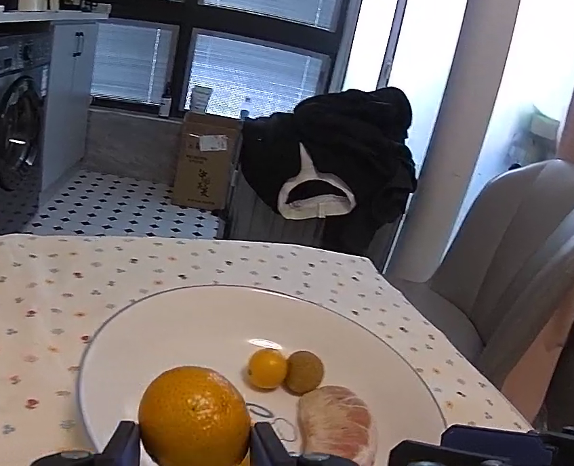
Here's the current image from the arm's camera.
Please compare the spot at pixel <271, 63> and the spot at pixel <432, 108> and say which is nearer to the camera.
the spot at pixel <432, 108>
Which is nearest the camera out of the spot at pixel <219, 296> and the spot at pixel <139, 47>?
the spot at pixel <219, 296>
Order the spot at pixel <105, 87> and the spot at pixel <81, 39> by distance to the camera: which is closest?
the spot at pixel <81, 39>
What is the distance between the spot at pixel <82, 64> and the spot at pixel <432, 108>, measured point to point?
1.71 m
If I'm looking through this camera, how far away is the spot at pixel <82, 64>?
2.22 m
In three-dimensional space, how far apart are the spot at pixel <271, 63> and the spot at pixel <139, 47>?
0.71 m
